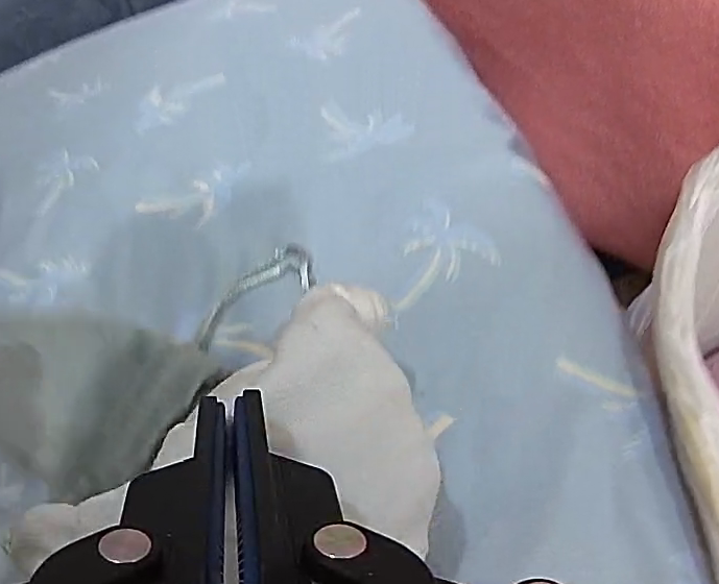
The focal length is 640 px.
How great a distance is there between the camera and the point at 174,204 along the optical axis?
0.963 ft

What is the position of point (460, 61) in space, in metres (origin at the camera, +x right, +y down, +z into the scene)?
(0.057, -0.121, 0.328)

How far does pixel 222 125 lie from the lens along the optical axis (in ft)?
1.06

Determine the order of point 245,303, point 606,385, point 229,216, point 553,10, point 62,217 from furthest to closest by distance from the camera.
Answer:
point 553,10
point 62,217
point 229,216
point 245,303
point 606,385

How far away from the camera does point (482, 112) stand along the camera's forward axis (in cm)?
29.3

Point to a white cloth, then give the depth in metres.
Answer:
(358, 397), 0.149 metres

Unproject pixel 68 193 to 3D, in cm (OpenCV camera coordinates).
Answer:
(-15.3, -5.2, 31.5)

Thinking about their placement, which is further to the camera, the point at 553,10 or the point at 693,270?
the point at 553,10

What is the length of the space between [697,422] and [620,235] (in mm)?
272

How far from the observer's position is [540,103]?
0.42 meters

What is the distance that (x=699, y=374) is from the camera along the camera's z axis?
0.17 meters

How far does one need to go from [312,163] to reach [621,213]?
0.752ft

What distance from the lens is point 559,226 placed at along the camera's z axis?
0.816 feet

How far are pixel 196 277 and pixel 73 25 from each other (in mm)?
506

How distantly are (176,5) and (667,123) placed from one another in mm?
341

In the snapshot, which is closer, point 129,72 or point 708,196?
point 708,196

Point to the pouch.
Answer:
[92,397]

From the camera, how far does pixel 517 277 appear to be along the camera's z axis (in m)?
0.23

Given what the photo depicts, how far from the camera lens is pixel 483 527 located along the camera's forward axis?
0.18 meters
